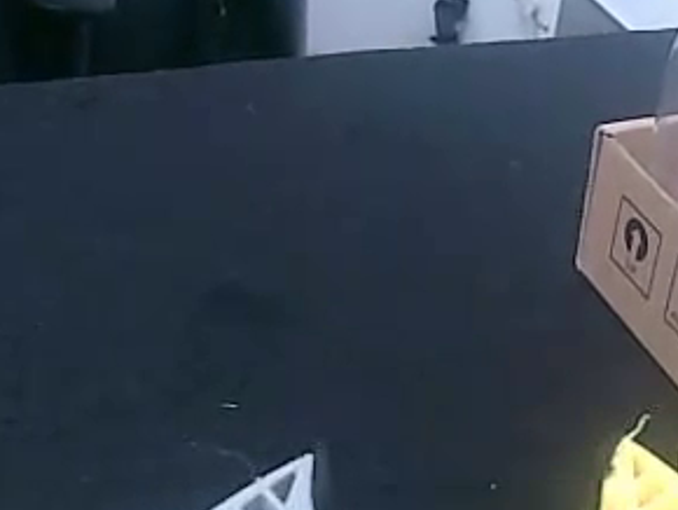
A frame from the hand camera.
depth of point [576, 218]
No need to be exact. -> ~0.37 meters
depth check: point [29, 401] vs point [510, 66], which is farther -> point [510, 66]
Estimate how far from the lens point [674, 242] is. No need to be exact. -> ~0.28 meters
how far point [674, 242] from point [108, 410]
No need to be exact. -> ~0.16 meters
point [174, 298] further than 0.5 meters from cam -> no
